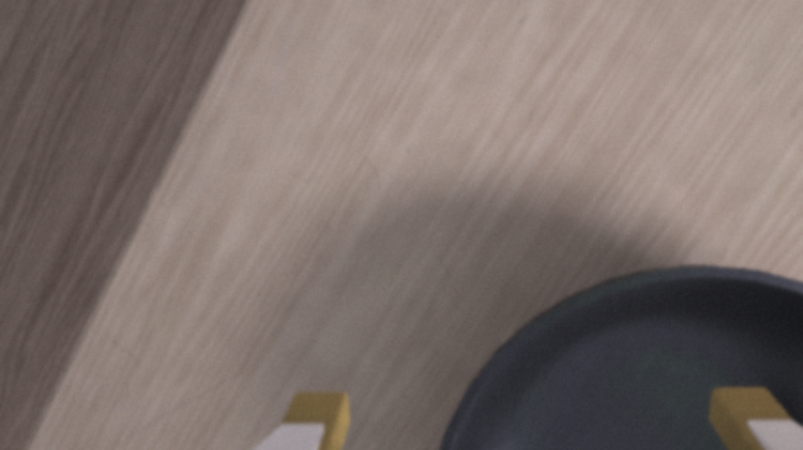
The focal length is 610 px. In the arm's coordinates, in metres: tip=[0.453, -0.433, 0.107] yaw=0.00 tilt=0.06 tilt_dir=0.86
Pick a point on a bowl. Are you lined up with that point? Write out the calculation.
Bowl: pixel (662, 375)
Where the gripper would land: (495, 269)
Offset right in the image ≈ 0.056 m
Offset up in the image ≈ -0.039 m
Image right, in the arm's axes = (cos(yaw), sin(yaw)) = (cos(0.00), sin(0.00)) = (1.000, 0.000)
Image up, in the arm's axes = (-sin(yaw), cos(yaw)) = (0.000, 1.000)
Move = offset right · image right + offset up · image up = 0.056 · (1.000, 0.000) + (-0.039) · (0.000, 1.000) = (0.056, -0.039) m
Goal = tip + move = (0.453, -0.433) + (0.056, -0.039) = (0.509, -0.472) m
Distance to move = √(0.056² + (-0.039)²) = 0.068 m
Lined up (within 0.02 m)? 0.068 ≥ 0.02, so no
